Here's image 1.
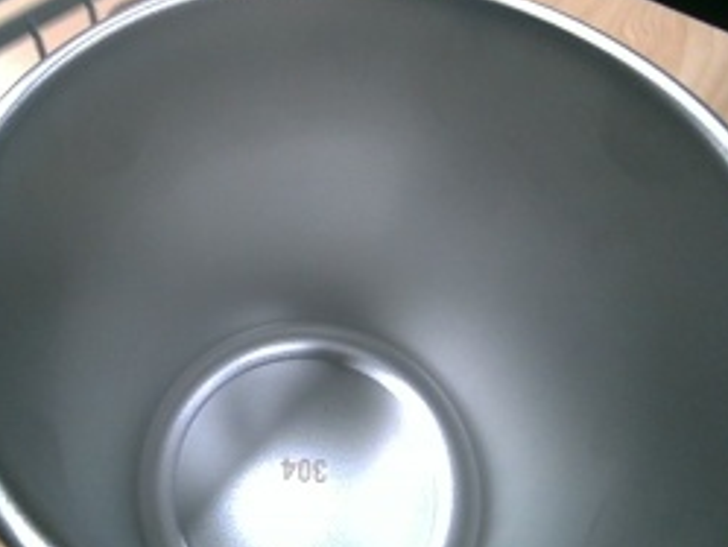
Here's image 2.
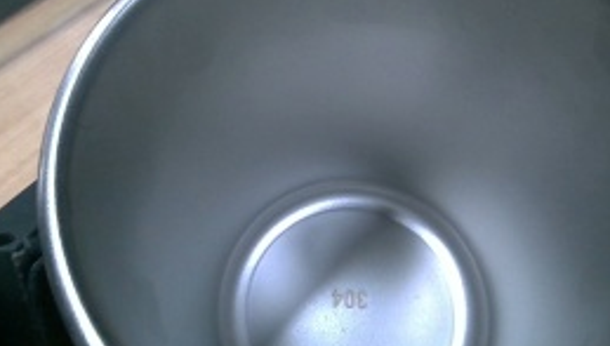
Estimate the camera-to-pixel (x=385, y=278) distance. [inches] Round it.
5 in
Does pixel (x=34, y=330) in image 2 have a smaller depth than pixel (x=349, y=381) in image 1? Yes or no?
yes
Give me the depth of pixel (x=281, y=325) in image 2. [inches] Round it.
5 in
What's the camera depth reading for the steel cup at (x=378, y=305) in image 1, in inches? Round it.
5 in
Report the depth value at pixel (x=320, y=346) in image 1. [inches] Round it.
5 in
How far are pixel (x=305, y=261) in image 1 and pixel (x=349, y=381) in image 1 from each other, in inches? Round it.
1 in
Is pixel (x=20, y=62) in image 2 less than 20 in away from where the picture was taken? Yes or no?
yes
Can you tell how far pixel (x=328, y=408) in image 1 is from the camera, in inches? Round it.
5 in
